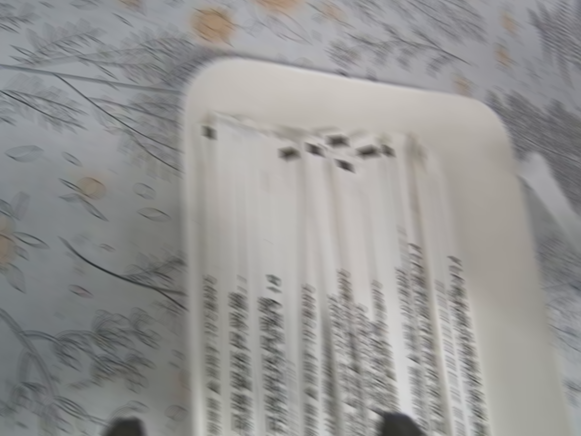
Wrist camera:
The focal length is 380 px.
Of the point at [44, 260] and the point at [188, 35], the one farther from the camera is the point at [188, 35].
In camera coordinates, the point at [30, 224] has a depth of 6 inches.
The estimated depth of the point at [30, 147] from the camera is 6 inches.
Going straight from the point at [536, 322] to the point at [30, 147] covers 10 inches.
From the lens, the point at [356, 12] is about 10 inches away.
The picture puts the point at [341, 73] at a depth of 9 inches.
